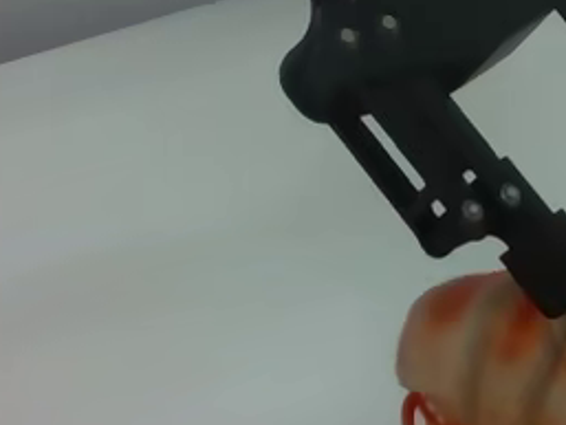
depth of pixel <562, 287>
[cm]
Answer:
about 27.9 cm
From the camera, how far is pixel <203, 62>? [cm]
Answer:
about 80.4 cm
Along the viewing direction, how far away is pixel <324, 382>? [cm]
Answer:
about 43.4 cm
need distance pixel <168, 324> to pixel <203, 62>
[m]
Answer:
about 0.334 m
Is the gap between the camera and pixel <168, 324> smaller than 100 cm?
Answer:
yes
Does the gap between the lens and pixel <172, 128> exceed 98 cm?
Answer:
no
